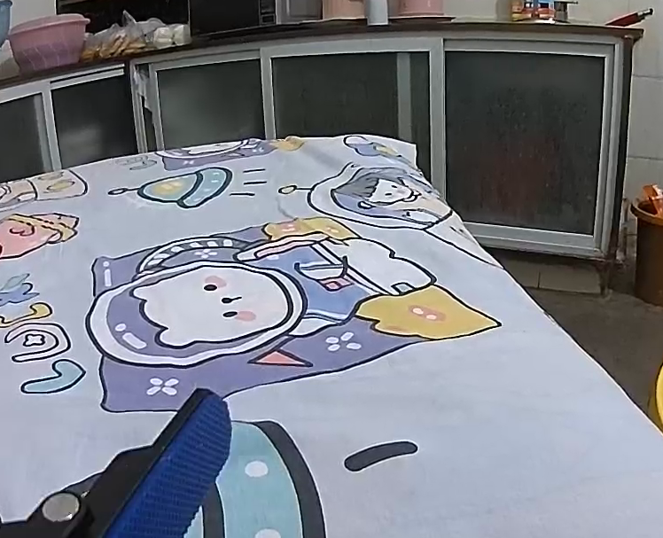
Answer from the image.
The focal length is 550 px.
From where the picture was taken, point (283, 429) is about 25 cm away.
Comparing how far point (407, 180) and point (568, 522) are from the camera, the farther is point (407, 180).
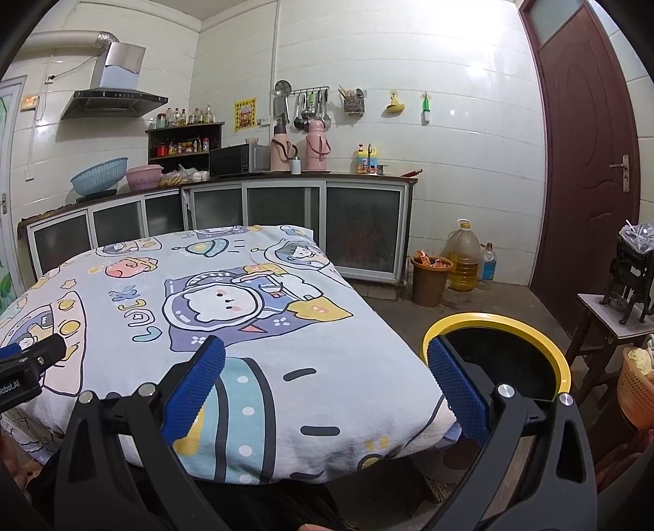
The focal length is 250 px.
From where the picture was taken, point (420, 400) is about 19 cm away.
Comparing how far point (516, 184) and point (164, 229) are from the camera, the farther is point (164, 229).
